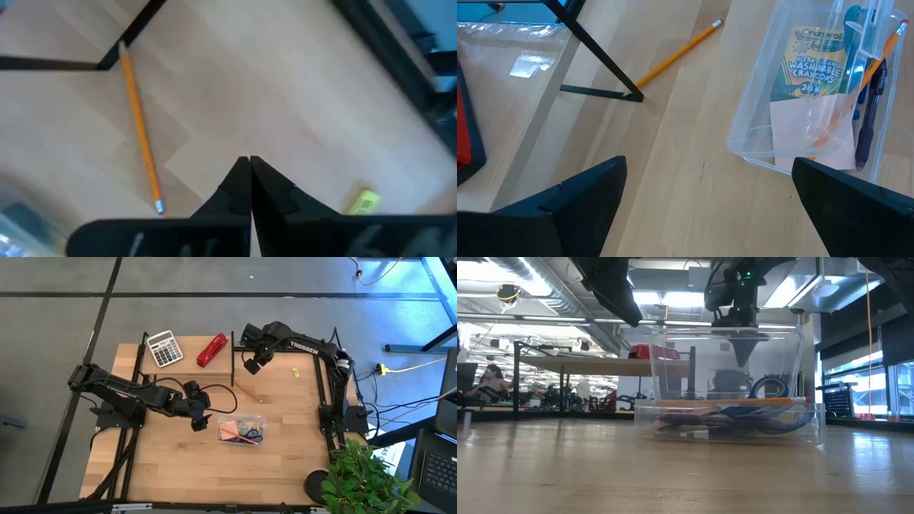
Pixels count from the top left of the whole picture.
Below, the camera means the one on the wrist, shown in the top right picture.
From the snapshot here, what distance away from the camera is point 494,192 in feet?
0.558

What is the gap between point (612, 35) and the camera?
40.1cm

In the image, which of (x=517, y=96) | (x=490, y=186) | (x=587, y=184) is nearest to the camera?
(x=587, y=184)

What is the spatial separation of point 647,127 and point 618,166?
0.745 ft

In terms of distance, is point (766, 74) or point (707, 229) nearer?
point (707, 229)

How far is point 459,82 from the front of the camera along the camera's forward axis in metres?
0.216

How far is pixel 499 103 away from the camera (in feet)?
0.658

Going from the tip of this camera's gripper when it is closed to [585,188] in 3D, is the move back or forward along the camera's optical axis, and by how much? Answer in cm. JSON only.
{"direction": "back", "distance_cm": 3.6}

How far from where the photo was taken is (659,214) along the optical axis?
278 millimetres

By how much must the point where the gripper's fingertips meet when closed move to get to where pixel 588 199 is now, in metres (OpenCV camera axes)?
(-0.043, 0.004, -0.034)

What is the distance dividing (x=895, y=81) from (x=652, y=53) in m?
0.320

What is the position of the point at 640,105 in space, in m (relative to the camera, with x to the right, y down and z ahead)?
(-0.069, -0.036, 0.338)

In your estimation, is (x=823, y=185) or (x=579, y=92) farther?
(x=579, y=92)

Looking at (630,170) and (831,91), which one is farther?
(630,170)

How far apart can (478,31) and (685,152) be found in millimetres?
259

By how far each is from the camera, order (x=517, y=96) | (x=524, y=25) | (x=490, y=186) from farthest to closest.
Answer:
1. (x=524, y=25)
2. (x=517, y=96)
3. (x=490, y=186)

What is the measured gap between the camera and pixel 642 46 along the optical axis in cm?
37.5

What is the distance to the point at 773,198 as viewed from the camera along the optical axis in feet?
0.835

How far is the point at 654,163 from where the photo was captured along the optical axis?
0.303 m

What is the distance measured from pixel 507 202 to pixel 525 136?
0.052 meters

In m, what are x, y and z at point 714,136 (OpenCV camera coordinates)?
(0.034, 0.008, 0.295)

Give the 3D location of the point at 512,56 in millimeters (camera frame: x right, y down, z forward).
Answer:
(-164, -70, 215)

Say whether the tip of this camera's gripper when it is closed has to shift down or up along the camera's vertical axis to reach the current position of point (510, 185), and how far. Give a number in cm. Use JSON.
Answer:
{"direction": "down", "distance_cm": 2.4}

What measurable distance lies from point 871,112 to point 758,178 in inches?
5.42

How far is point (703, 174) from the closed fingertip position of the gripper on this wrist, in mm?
176

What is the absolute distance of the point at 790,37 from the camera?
31.6 cm

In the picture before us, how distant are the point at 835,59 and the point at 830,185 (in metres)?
0.230
